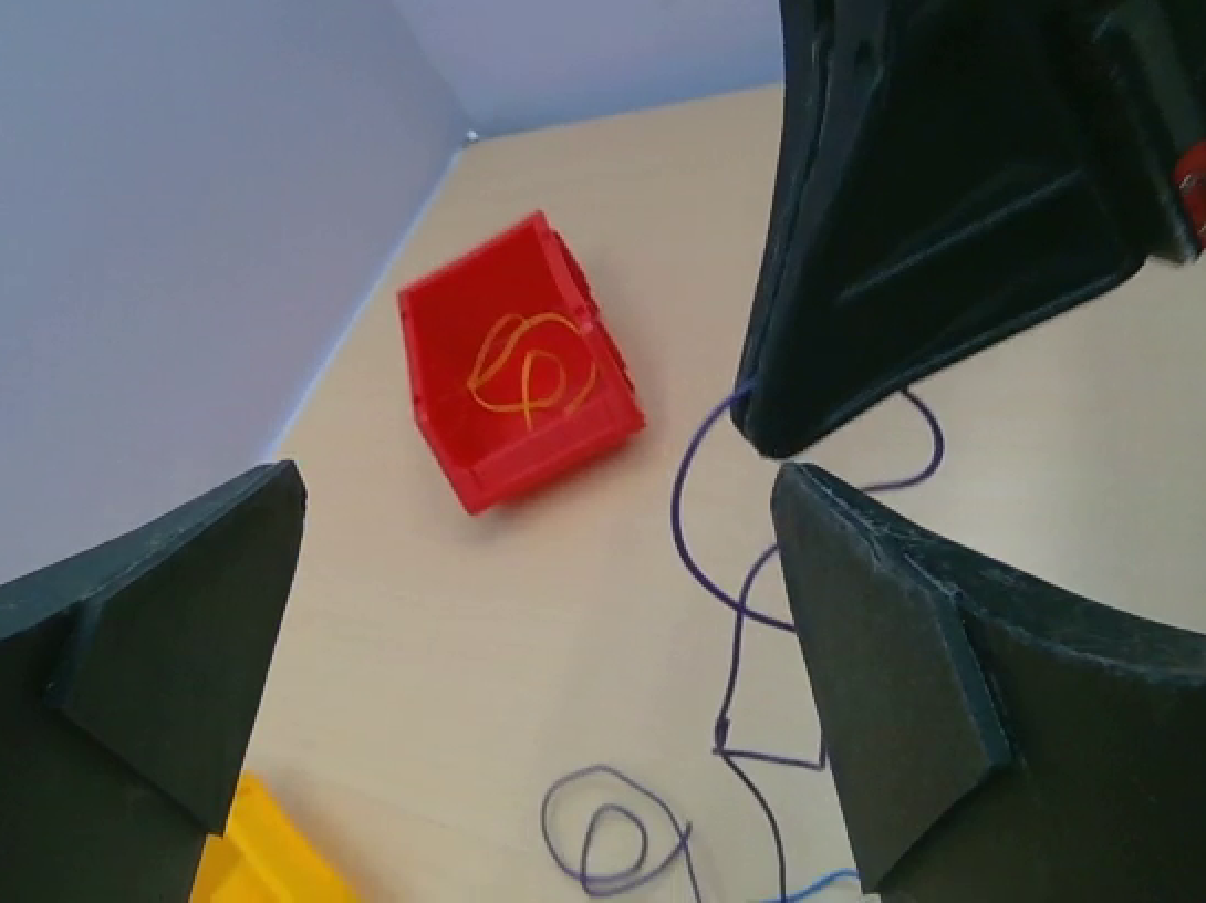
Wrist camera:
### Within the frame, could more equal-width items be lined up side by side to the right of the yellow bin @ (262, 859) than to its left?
Yes

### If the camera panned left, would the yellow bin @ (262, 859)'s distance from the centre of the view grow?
No

